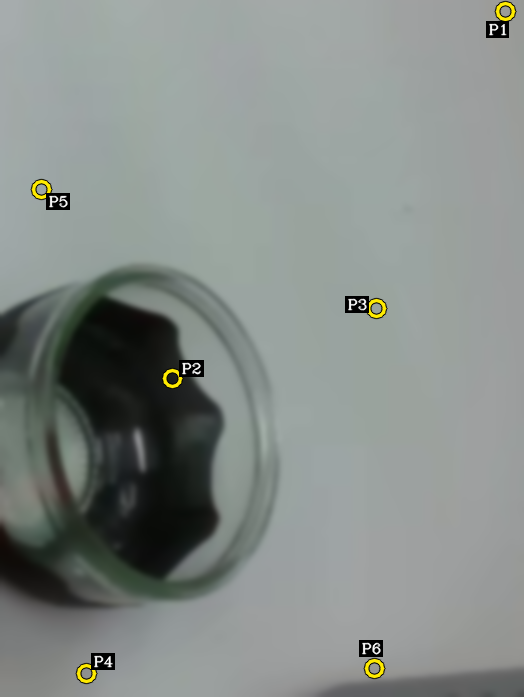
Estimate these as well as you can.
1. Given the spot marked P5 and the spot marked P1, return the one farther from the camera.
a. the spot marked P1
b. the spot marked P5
a
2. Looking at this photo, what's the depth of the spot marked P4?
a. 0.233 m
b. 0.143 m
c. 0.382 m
c
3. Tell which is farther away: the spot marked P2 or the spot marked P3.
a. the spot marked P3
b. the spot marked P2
a
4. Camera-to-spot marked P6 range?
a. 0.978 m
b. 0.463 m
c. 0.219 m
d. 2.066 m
b
